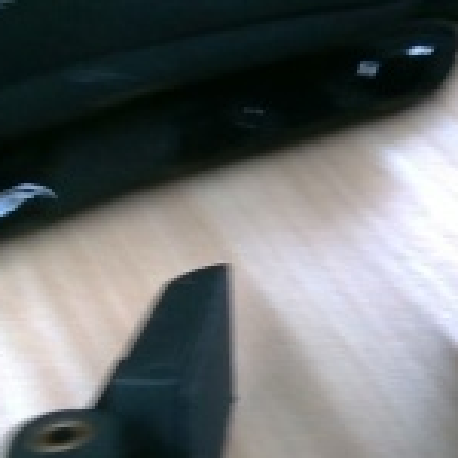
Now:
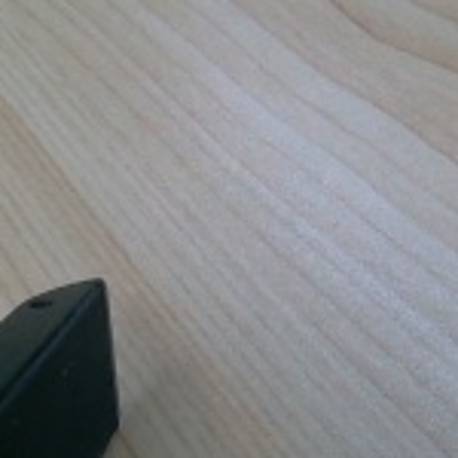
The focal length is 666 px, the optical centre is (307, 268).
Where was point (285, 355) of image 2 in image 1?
[394, 390]
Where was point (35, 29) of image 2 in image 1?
hidden
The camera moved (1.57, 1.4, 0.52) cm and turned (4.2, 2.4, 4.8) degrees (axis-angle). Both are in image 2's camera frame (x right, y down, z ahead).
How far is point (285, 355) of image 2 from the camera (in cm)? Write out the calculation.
Same point in image 1: (394, 390)
Lens distortion: small
Corrected for the turn = (394, 390) rotated by (-4.2, -2.4, -4.8) degrees = (379, 434)
Shift in x = 379 - 285 = 94 px
Pixels from centre = 379 - 307 = 72 px
Depth = (focal length * move right - pixels from centre * move ahead) / shift = (666 * 1.57 - 72 * 0.52) / 94 = (1045.62 - 37.44) / 94 = 1008.18 / 94 = 10.7 cm
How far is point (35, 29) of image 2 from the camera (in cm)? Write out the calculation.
Same point in image 1: hidden, so can't triangulate
Depth ≈ 14.3 cm
